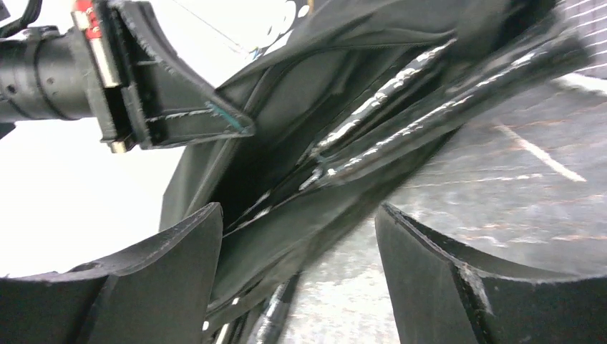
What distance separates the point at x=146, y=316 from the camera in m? 0.075 metres.
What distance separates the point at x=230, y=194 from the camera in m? 0.311 metres.
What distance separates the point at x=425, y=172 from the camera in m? 0.251 metres.
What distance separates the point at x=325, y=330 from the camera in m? 0.267 metres.
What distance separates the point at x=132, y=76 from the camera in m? 0.205 metres.
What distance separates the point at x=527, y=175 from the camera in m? 0.194 metres.
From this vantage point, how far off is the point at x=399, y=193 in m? 0.263 metres.
